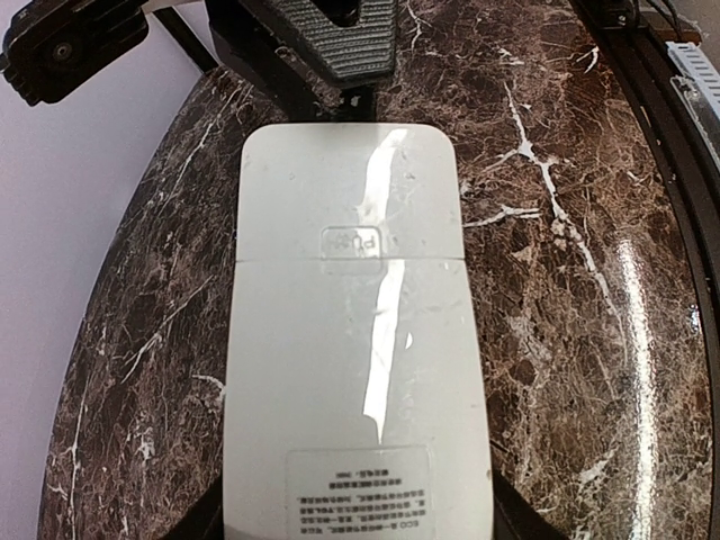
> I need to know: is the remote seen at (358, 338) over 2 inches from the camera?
Yes.
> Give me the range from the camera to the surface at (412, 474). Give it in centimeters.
Around 6.6 centimeters.
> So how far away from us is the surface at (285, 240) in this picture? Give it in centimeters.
Around 8.7 centimeters.
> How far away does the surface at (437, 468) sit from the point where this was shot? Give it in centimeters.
Around 6.7 centimeters.
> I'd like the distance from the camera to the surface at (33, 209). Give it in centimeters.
Around 44.2 centimeters.
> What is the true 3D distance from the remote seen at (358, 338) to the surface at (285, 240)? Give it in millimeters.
Around 28 millimeters.
